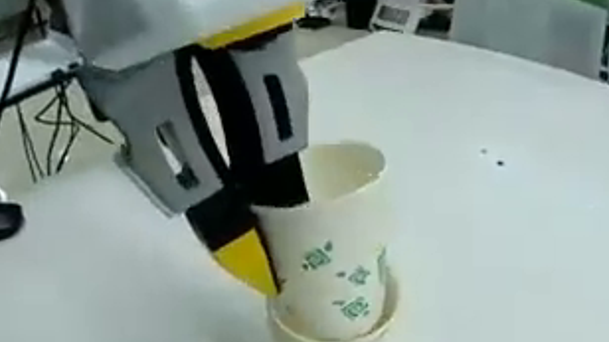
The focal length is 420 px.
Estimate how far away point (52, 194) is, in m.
0.540
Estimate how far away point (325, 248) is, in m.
0.177
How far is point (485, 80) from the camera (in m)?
0.753
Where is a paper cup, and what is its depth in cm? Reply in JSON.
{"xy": [327, 244], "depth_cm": 17.6}
